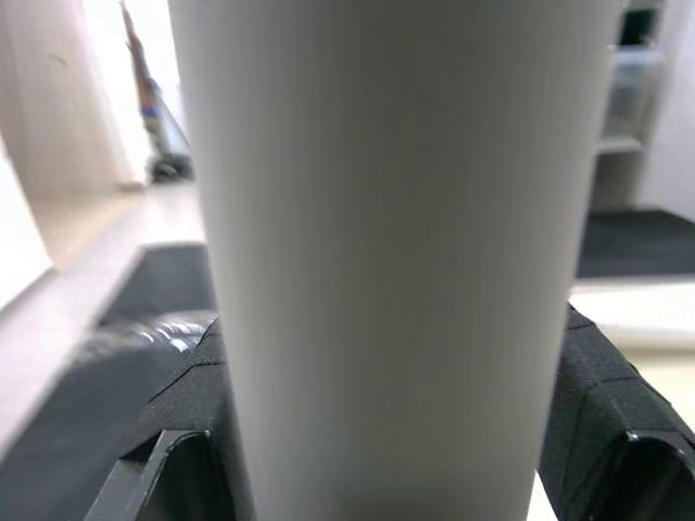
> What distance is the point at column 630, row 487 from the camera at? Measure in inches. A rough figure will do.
2 inches
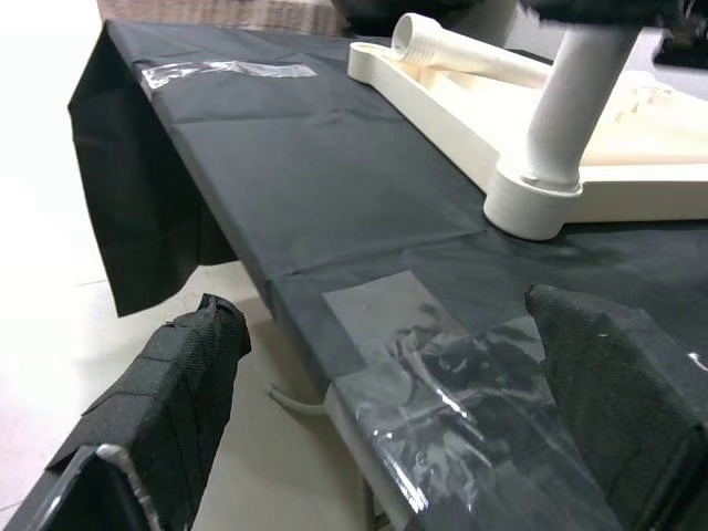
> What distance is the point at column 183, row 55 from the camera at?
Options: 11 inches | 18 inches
18 inches
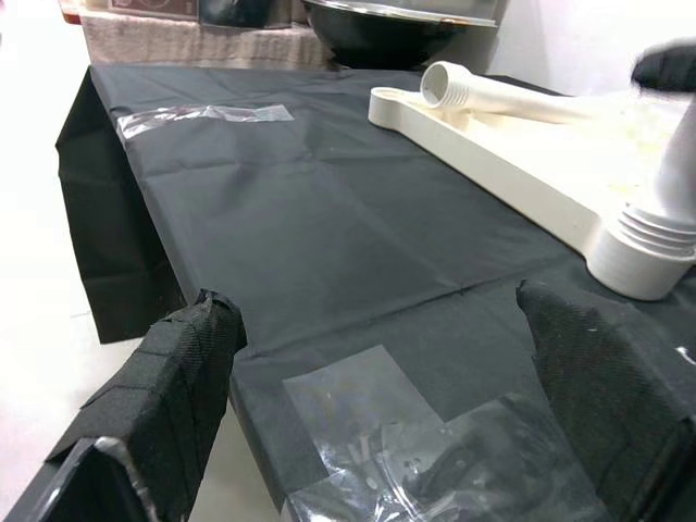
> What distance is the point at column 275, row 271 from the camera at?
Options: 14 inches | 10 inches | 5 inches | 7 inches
10 inches
